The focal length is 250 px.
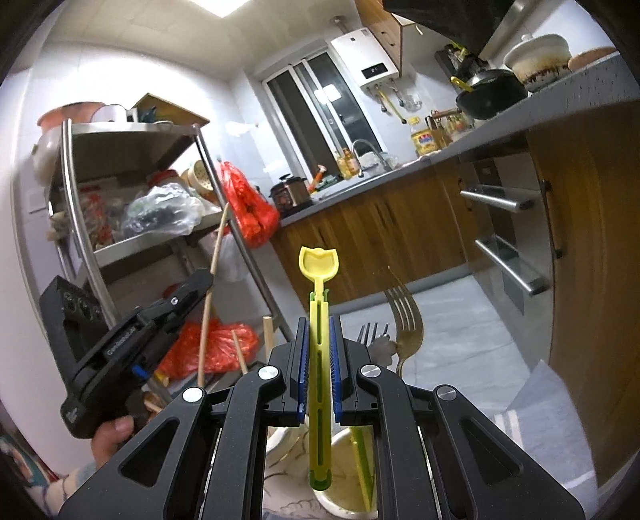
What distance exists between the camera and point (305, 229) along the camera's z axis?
1614 mm

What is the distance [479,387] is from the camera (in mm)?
658

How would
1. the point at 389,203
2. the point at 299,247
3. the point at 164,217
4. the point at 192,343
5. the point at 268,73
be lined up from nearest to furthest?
the point at 164,217 < the point at 192,343 < the point at 389,203 < the point at 299,247 < the point at 268,73

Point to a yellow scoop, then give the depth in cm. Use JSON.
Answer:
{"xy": [319, 303], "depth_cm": 13.1}

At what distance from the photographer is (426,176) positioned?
4.244 feet

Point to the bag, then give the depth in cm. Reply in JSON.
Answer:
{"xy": [247, 207], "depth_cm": 142.3}

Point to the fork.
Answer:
(405, 320)

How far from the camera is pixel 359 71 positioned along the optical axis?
1472mm

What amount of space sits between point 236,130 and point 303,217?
1.008 metres

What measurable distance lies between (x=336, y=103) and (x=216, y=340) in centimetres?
213.4

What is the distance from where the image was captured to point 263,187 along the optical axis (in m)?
1.874

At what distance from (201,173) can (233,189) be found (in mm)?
233

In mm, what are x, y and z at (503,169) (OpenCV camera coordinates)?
(446, -231, 446)

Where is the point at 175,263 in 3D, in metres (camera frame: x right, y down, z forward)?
(-0.636, -0.005, 0.949)

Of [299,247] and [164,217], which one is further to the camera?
[299,247]

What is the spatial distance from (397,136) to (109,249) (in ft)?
6.519

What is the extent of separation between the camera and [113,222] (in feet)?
1.780

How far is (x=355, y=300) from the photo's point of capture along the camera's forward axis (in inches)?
66.58

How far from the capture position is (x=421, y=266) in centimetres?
148.1
